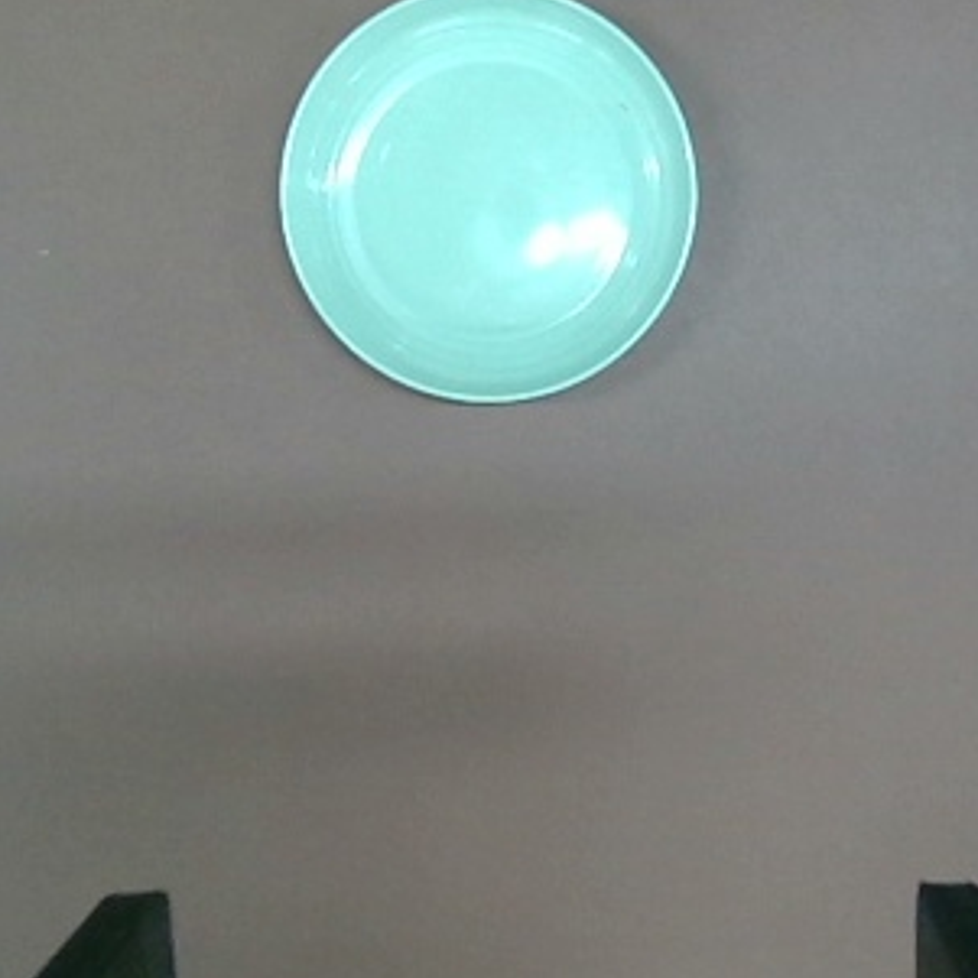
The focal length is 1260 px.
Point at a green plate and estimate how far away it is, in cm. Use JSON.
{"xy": [485, 160], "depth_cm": 61.5}
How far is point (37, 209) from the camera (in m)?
0.621
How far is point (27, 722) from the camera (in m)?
0.637
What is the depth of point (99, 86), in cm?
61.8
